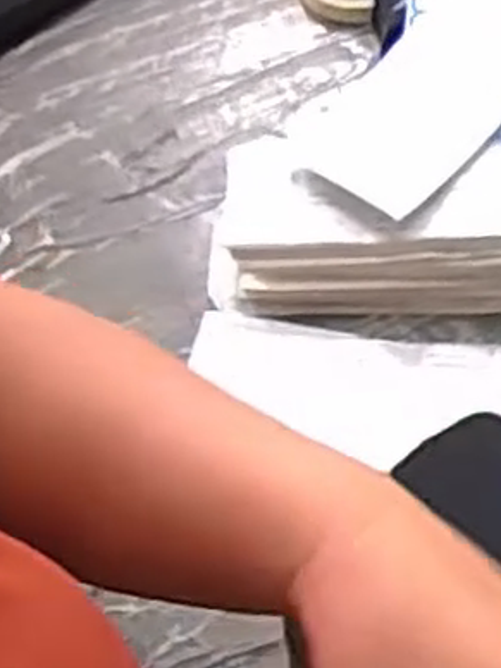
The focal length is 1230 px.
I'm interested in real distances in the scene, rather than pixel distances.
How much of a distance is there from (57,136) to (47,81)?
0.047 m

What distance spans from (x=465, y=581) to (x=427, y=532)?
1.9cm

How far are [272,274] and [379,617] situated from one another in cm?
39.3

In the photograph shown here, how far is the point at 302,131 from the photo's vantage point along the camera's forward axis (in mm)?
758

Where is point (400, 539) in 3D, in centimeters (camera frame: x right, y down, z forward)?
(4.5, 6.1, 36.5)

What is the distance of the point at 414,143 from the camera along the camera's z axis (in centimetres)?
73.3

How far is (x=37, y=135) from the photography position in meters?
0.832

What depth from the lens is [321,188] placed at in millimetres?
721

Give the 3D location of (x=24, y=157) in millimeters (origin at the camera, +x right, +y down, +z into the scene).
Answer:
(-147, -116, 819)

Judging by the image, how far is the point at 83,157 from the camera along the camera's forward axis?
82.0 centimetres

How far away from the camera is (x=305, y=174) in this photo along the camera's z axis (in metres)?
0.726

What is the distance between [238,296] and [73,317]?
0.299m

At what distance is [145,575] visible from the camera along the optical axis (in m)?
0.433

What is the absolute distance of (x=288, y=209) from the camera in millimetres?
724

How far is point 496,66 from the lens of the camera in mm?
746

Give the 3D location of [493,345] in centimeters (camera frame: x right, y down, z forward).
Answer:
(14.3, 0.7, 71.5)
